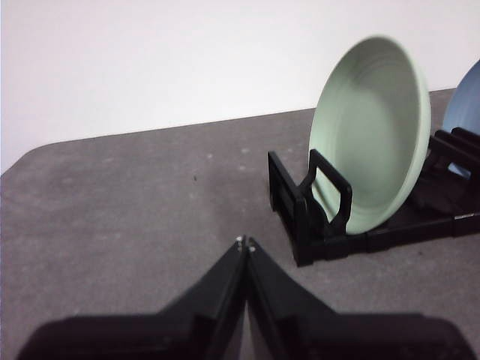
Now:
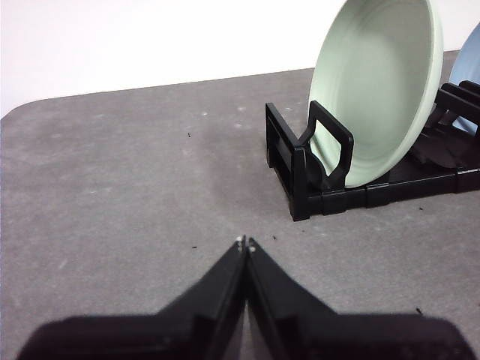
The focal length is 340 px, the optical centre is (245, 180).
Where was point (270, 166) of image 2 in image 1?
[273, 210]
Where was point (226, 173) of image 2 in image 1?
[231, 217]
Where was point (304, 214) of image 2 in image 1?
[308, 259]
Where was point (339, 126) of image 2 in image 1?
[338, 176]
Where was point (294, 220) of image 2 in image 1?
[298, 265]
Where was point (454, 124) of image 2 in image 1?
[449, 167]
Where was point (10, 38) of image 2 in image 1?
[25, 86]
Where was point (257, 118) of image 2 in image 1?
[260, 161]
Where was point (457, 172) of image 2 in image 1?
[454, 217]
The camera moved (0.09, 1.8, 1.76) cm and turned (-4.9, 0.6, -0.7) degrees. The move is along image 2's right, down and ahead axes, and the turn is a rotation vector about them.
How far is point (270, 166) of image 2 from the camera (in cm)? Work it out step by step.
Match in image 1: (273, 210)
Lens distortion: small
Corrected for the turn = (273, 210) rotated by (4.9, -0.6, 0.7) degrees = (269, 181)
Disparity in y = 181 - 166 = 15 px
Pixels from centre = 181 - 180 = 1 px
Depth = (focal length × move down - pixels from centre × move ahead) / disparity = (340 × 1.8 - 1 × 1.76) / 15 = (612 - 1.76) / 15 = 610.24 / 15 = 40.7 cm
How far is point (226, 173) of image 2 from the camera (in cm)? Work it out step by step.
Match in image 1: (231, 217)
Lens distortion: small
Corrected for the turn = (231, 217) rotated by (4.9, -0.6, 0.7) degrees = (227, 188)
Disparity in y = 188 - 173 = 15 px
Pixels from centre = 188 - 180 = 8 px
Depth = (focal length × move down - pixels from centre × move ahead) / disparity = (340 × 1.8 - 8 × 1.76) / 15 = (612 - 14.08) / 15 = 597.92 / 15 = 39.9 cm
